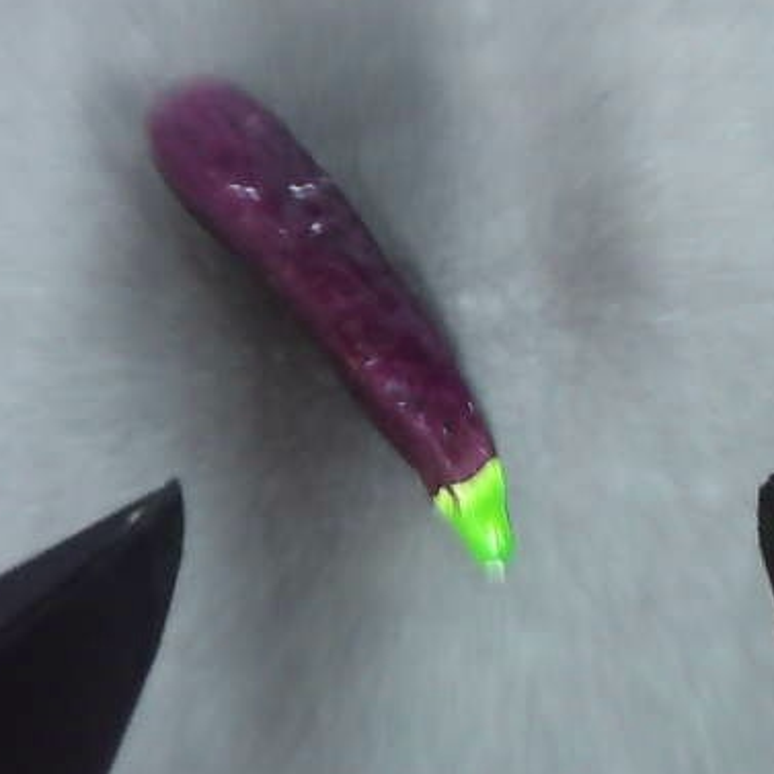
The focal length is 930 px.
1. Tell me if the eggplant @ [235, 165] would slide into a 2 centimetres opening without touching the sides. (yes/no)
no
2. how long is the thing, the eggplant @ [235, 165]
16.5 centimetres
